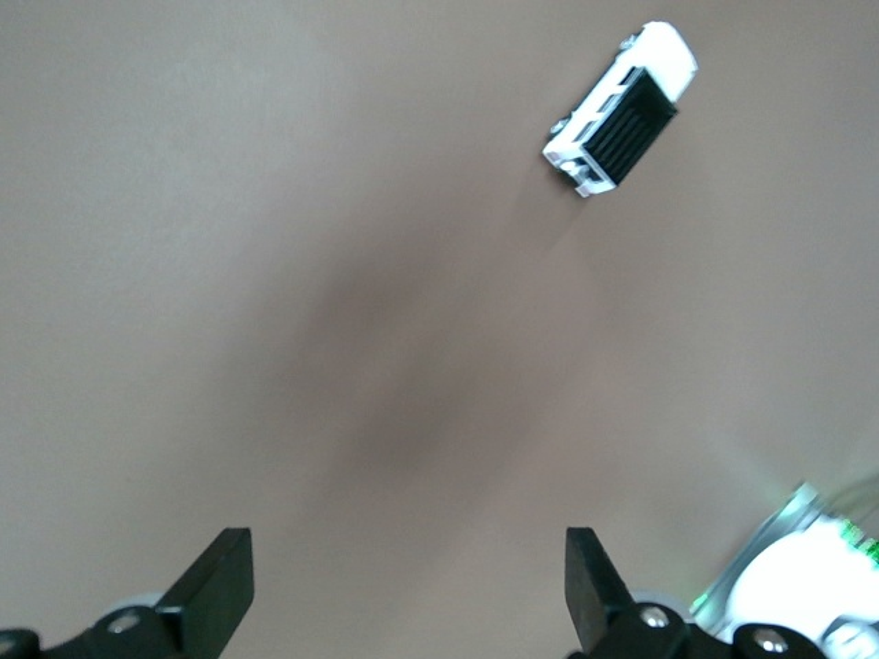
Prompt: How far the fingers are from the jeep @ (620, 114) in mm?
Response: 297 millimetres

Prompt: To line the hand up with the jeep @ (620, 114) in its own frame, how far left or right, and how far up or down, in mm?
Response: right: 123 millimetres, then up: 188 millimetres

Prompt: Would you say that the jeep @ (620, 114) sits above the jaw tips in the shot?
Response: yes

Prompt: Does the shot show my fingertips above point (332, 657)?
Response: yes

